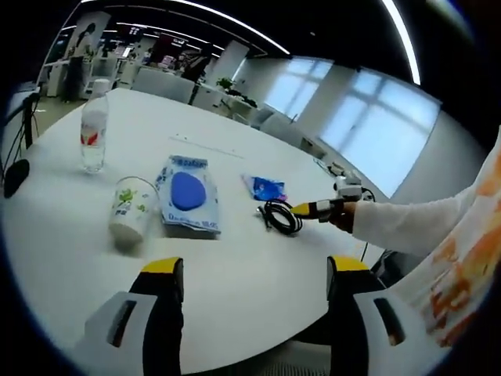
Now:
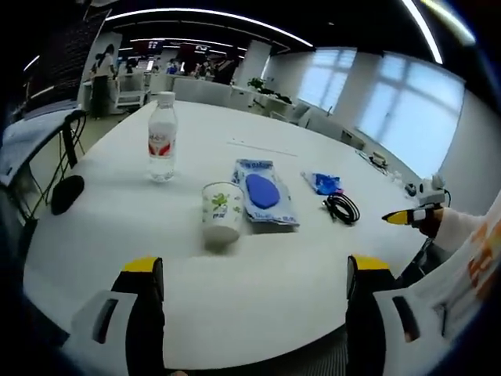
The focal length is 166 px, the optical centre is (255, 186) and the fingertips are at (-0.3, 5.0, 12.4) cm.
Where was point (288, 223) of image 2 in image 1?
[206, 229]
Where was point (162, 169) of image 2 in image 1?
[92, 160]
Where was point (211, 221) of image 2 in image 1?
[113, 217]
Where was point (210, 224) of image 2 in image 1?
[112, 220]
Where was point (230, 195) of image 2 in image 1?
[138, 192]
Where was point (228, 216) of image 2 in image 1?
[130, 213]
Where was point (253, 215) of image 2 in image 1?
[165, 216]
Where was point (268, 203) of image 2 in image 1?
[190, 204]
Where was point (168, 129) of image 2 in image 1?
[98, 118]
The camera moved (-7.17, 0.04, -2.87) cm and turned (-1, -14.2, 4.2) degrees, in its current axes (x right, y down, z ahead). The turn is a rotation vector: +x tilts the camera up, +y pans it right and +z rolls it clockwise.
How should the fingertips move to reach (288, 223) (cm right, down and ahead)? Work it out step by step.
In image 1: (206, 229)
Lens distortion: too large to triangulate
Depth by eye ≈ 30.0 cm
Right of the camera ≈ 6.2 cm
Down from the camera ≈ 6.9 cm
From the fingertips = (right, down, depth) − fingertips = (6.2, 6.9, 30.0) − (-0.3, 5.0, 12.4) = (6.5, 1.9, 17.6) cm
Would the fingertips close on that exact spot? no
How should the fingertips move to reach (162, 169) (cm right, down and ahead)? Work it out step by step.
In image 1: (92, 160)
Lens distortion: too large to triangulate
Depth by eye ≈ 28.4 cm
Right of the camera ≈ -17.9 cm
Down from the camera ≈ -3.3 cm
From the fingertips = (right, down, depth) − fingertips = (-17.9, -3.3, 28.4) − (-0.3, 5.0, 12.4) = (-17.6, -8.3, 16.0) cm
Would the fingertips close on that exact spot? no
